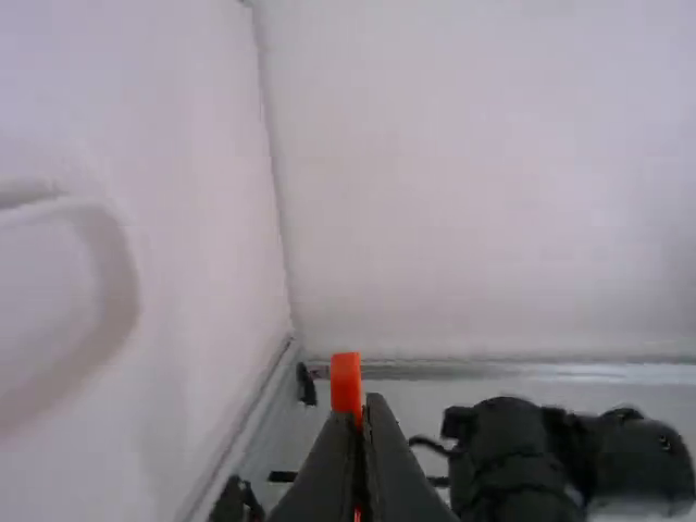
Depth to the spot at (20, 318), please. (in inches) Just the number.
12.5

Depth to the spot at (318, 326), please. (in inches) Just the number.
39.5

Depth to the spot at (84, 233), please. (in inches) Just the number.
14.5

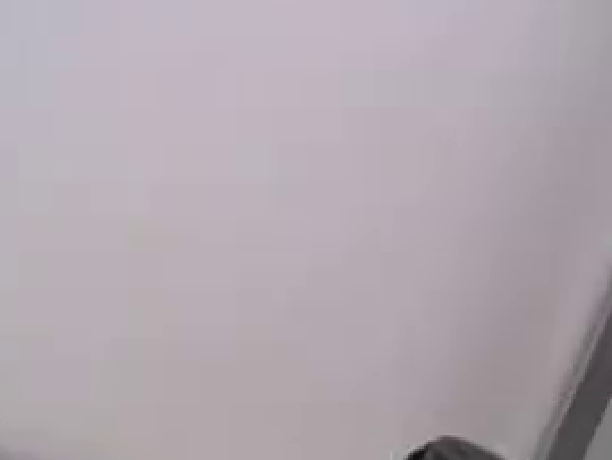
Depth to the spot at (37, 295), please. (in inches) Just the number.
37.7

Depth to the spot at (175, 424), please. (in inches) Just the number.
38.4

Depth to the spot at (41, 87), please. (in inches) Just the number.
35.9

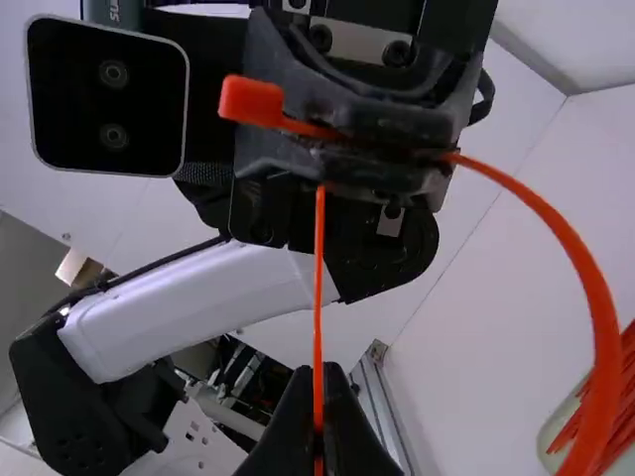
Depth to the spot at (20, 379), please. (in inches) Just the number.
9.5

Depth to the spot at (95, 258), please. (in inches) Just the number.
30.8

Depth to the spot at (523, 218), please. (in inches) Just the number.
26.1

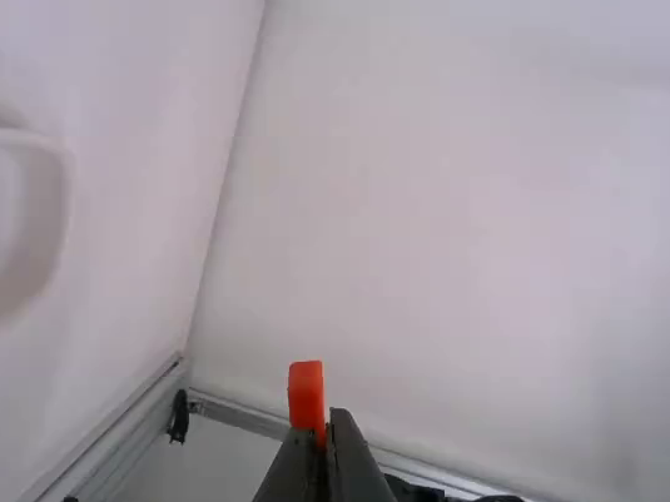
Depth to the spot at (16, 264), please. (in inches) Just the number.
15.0

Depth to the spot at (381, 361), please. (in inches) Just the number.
38.0

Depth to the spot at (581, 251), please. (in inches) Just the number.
35.5

